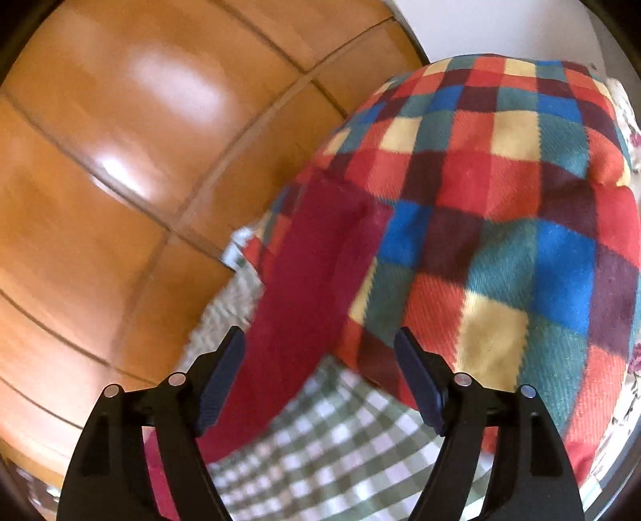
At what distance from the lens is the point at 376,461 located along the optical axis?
146mm

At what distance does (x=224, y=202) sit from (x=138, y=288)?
0.777ft

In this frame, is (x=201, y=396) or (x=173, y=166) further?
(x=173, y=166)

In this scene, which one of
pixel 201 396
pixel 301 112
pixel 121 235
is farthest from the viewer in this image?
pixel 301 112

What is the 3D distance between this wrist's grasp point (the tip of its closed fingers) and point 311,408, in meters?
0.133

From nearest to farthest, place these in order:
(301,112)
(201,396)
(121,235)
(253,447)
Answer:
(201,396), (253,447), (121,235), (301,112)

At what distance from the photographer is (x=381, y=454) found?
0.483 ft

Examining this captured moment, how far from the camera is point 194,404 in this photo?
62 millimetres

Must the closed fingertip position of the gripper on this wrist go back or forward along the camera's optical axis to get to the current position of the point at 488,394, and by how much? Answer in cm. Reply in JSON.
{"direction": "back", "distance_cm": 7.0}

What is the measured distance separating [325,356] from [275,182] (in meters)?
0.340

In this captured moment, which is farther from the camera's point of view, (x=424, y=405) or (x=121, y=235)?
(x=121, y=235)

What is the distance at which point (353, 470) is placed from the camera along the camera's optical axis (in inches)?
5.95

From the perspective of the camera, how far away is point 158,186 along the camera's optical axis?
334 millimetres

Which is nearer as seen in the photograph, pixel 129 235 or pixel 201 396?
pixel 201 396

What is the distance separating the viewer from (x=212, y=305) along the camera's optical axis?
0.461 metres

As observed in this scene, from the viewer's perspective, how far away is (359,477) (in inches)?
5.67

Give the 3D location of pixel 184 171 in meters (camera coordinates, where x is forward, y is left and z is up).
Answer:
(0.349, 0.231, 0.162)

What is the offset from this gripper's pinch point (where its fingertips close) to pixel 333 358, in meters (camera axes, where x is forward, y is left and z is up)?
(0.092, -0.010, -0.049)

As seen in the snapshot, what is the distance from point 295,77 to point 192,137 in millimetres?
223

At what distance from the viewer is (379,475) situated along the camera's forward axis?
13.6 centimetres

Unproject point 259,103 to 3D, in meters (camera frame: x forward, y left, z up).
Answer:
(0.361, 0.111, 0.291)

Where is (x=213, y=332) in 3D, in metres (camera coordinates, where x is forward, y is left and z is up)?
(0.398, 0.190, -0.114)

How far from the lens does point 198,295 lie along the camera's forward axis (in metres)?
0.448

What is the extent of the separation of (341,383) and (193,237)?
358 mm

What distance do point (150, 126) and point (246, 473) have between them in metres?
0.520

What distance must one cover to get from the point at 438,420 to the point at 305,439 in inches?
7.43

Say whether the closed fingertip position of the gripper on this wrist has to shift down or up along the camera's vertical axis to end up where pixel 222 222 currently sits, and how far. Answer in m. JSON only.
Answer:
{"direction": "up", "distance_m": 0.119}
